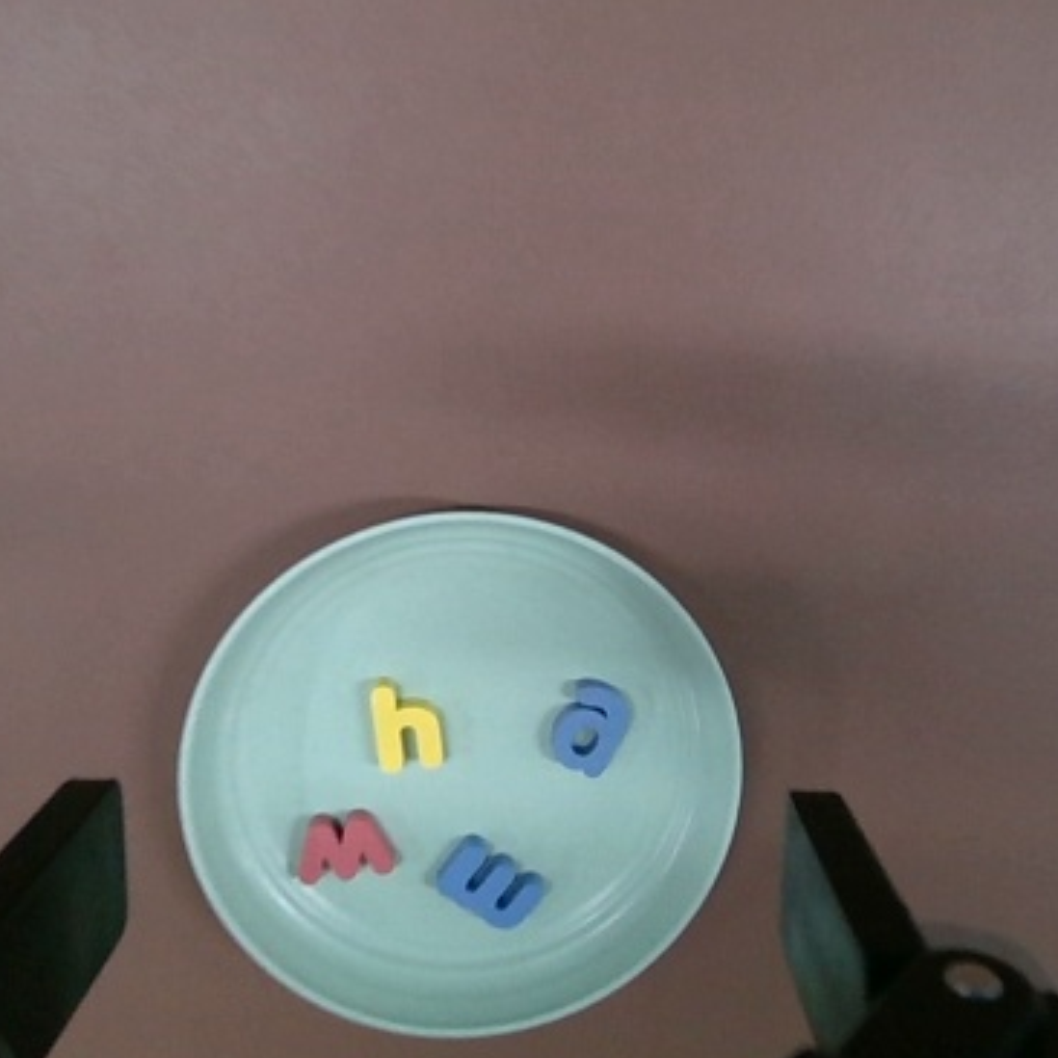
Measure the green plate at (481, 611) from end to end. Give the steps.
True size ≈ 19.9 cm
Opposite edges: (180, 774), (738, 774)
Apparent size = 738 - 180 = 558 px
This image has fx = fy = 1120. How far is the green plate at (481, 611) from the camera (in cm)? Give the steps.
Distance from the camera = focal length * true size / apparent size = 1120 * 19.9 / 558 = 39.9 cm
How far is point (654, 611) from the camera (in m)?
0.401
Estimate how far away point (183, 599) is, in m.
0.405
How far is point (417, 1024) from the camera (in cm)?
41.0
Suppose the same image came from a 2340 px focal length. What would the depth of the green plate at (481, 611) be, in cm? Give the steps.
Distance from the camera = focal length * true size / apparent size = 2340 * 19.9 / 558 = 83.5 cm
